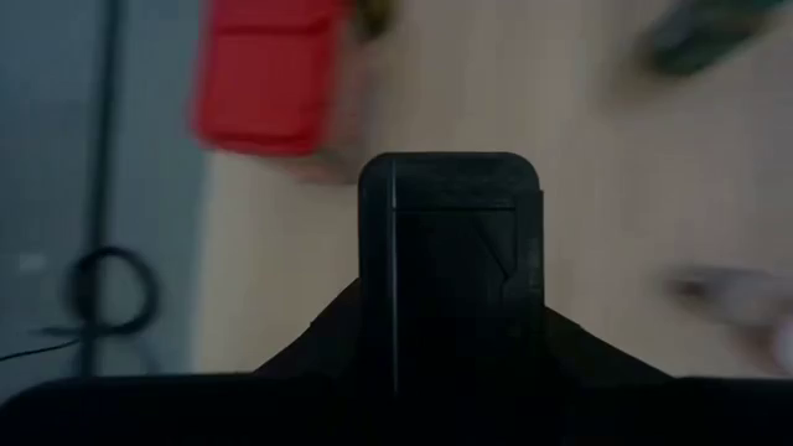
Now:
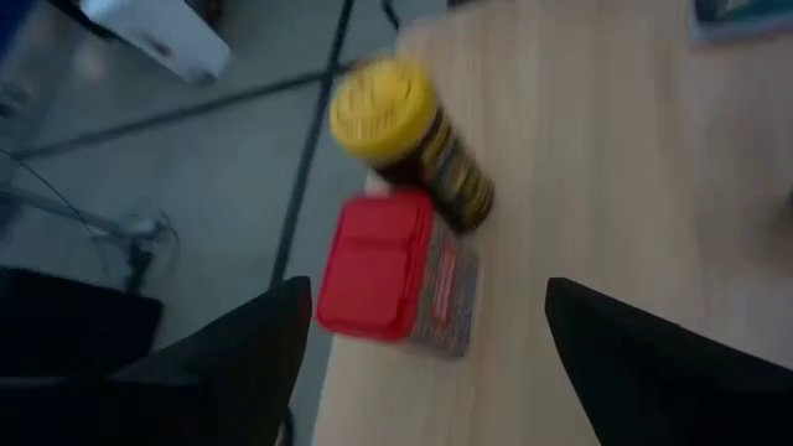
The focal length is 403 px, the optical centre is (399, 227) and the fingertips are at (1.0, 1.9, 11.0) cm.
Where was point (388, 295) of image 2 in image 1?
[293, 102]
